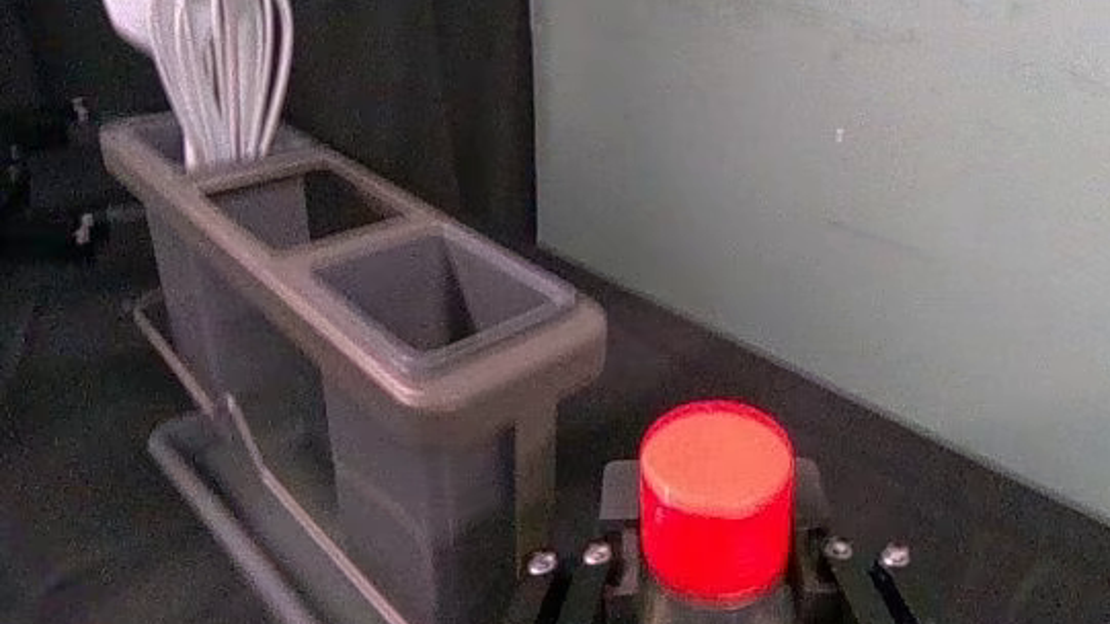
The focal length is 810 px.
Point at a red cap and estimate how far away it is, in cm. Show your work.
Position in the image: (712, 458)
Endpoints: (641, 502), (790, 502)
Apparent size = 790 - 641 = 149 px
True size ≈ 2.4 cm
Distance = focal length × true size / apparent size = 810 × 2.4 / 149 = 13.0 cm
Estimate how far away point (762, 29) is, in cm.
77.3
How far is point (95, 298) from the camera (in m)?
0.492
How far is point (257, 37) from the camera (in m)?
0.303
